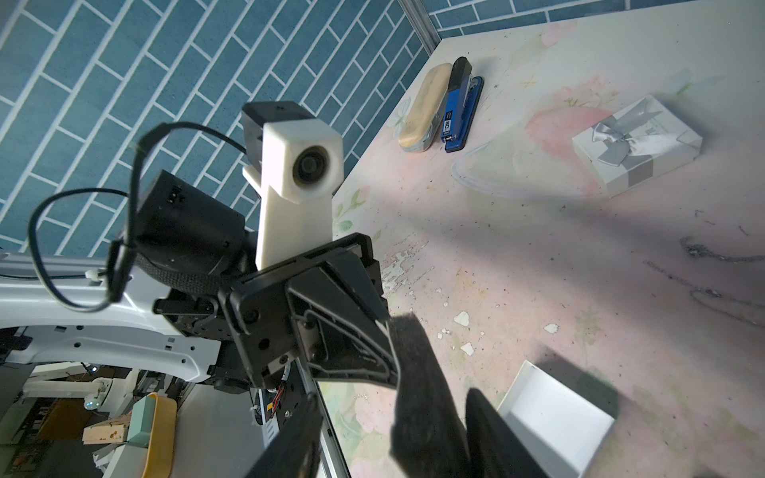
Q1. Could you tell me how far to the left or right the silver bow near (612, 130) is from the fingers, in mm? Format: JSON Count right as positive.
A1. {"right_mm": 244}

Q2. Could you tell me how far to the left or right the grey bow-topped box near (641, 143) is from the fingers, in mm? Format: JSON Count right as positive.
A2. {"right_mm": 258}

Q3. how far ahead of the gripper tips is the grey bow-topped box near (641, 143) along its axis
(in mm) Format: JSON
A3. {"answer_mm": 229}

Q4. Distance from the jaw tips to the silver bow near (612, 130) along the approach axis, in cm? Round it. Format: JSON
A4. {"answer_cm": 26}

